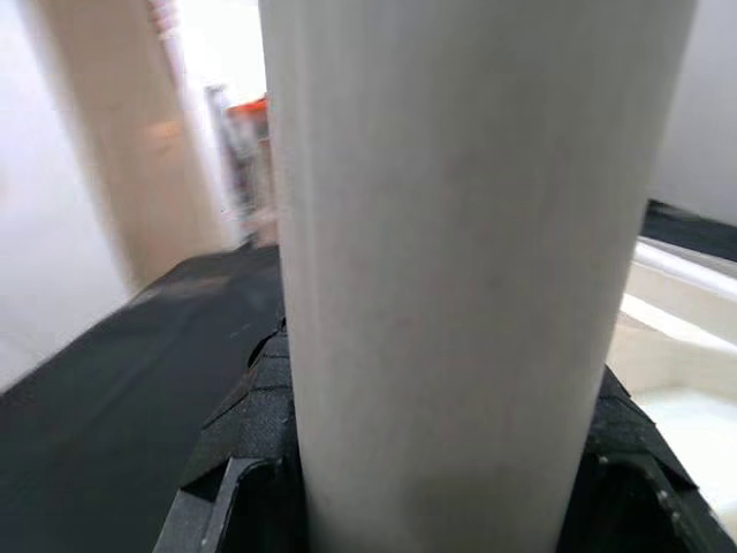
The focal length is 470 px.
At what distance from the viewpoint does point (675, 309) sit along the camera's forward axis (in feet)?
1.186

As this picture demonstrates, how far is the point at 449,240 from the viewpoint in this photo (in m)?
0.049

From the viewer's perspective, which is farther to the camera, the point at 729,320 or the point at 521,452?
the point at 729,320

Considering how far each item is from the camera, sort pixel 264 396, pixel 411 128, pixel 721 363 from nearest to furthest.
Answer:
1. pixel 411 128
2. pixel 264 396
3. pixel 721 363

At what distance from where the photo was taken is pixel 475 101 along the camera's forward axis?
0.044m

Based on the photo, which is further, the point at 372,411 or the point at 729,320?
the point at 729,320

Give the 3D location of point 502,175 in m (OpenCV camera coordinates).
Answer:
(0.013, -0.010, 0.046)

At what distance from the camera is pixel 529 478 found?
5.4cm

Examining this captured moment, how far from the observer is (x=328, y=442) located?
0.178ft

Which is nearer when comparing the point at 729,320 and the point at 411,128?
the point at 411,128

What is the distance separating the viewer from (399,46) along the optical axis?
43mm

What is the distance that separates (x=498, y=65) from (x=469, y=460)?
0.041 metres

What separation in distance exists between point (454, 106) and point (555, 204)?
15mm

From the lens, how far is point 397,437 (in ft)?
0.170

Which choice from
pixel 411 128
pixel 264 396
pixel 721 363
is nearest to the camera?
pixel 411 128

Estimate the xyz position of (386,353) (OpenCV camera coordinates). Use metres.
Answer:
(0.002, 0.009, 0.052)

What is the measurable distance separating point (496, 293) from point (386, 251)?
0.013 meters

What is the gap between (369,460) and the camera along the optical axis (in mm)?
53

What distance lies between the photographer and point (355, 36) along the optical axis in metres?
0.044

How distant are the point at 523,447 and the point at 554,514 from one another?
0.013 meters

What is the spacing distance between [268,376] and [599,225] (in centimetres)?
4.9

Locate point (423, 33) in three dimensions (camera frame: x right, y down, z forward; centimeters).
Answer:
(0.5, -2.2, 4.2)

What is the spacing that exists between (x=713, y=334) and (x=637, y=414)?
330 millimetres
